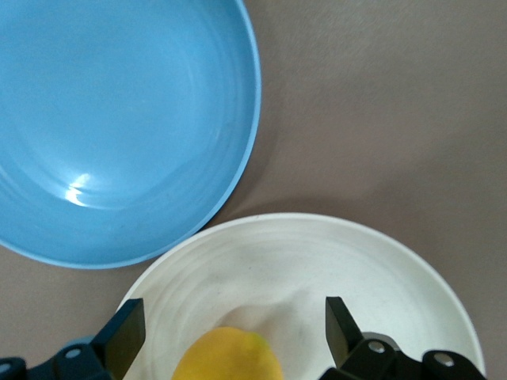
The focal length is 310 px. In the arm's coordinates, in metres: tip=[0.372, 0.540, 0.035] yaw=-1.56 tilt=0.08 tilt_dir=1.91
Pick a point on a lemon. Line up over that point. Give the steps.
Lemon: at (227, 352)
Where the gripper would land: (241, 279)
Gap right in the image ≈ -0.003 m
Gap up in the image ≈ -0.026 m
Image right, in the arm's axes = (cos(yaw), sin(yaw)) = (cos(-1.56), sin(-1.56)) = (0.011, -1.000)
Image up, in the arm's axes = (-sin(yaw), cos(yaw)) = (1.000, 0.011)
Move = gap right × image right + gap up × image up = -0.003 × (0.011, -1.000) + (-0.026) × (1.000, 0.011) = (-0.026, 0.003) m
Target = tip + move = (0.372, 0.540) + (-0.026, 0.003) = (0.346, 0.543) m
Distance to move = √((-0.026)² + 0.003²) = 0.026 m
Lined up before the move (within 0.02 m)? 0.026 ≥ 0.02, so no
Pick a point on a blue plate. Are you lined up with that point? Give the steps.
Blue plate: at (131, 96)
Where the gripper would land: (241, 279)
Gap right in the image ≈ -0.065 m
Gap up in the image ≈ 0.114 m
Image right, in the arm's axes = (cos(yaw), sin(yaw)) = (cos(-1.56), sin(-1.56)) = (0.011, -1.000)
Image up, in the arm's axes = (-sin(yaw), cos(yaw)) = (1.000, 0.011)
Move = gap right × image right + gap up × image up = -0.065 × (0.011, -1.000) + 0.114 × (1.000, 0.011) = (0.113, 0.066) m
Target = tip + move = (0.372, 0.540) + (0.113, 0.066) = (0.485, 0.606) m
Distance to move = √(0.113² + 0.066²) = 0.131 m
Lined up (within 0.02 m)? 0.131 ≥ 0.02, so no
